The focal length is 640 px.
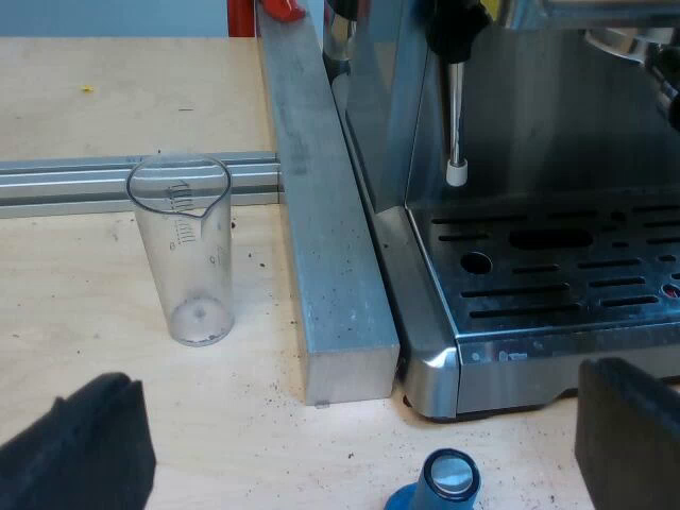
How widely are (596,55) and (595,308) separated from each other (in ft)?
0.47

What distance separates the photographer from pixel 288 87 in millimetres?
517

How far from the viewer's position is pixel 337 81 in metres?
0.52

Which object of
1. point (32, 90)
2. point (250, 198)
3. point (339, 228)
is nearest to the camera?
point (339, 228)

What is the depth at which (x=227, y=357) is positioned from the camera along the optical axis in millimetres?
388

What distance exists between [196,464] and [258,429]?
3.7cm

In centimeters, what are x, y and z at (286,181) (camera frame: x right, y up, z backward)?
(-4.2, 6.1, -43.3)

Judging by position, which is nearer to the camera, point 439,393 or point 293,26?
point 439,393

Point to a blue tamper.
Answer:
(446, 483)

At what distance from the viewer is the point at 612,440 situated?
10.4 centimetres

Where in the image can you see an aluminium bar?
(324, 233)

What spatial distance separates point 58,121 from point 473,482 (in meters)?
0.45

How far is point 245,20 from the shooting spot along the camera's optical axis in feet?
2.15

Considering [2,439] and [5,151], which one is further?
[5,151]

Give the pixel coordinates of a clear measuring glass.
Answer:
(185, 249)

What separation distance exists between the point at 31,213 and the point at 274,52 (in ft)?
0.78

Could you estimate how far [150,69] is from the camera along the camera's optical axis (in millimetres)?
609

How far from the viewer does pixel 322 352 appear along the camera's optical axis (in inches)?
13.25

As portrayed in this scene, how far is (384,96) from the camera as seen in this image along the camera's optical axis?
0.39m

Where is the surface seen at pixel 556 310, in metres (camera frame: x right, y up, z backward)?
(0.116, -0.022, -0.362)

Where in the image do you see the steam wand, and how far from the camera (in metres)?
[456, 117], 0.371 metres
